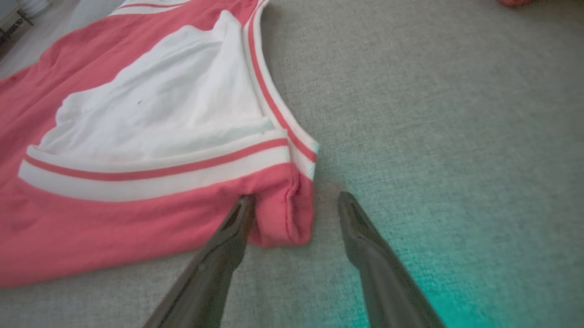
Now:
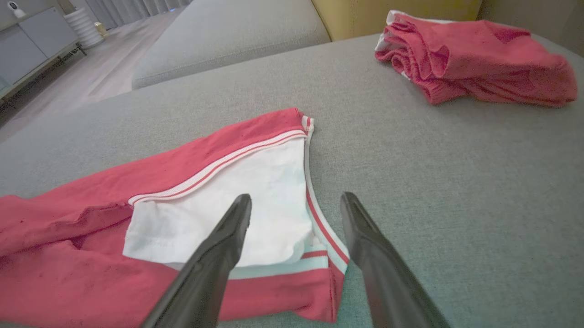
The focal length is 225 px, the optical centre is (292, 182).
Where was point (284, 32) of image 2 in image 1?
out of view
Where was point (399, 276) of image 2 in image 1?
on the gripper
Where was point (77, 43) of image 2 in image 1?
[20, 12]
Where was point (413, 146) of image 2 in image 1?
[496, 81]
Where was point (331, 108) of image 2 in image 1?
[336, 27]
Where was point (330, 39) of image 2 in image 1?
out of view
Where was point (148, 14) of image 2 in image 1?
out of view
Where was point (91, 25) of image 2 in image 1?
out of view
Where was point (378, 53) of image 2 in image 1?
out of view
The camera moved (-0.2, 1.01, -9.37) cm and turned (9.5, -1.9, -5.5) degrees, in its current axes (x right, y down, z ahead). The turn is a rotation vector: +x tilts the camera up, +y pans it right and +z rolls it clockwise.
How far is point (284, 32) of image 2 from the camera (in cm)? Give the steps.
Same point in image 1: out of view, so can't triangulate
Estimated depth ≈ 55.3 cm
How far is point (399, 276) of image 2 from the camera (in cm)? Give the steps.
Same point in image 1: it moves with the camera, so can't triangulate
Estimated depth ≈ 6.7 cm
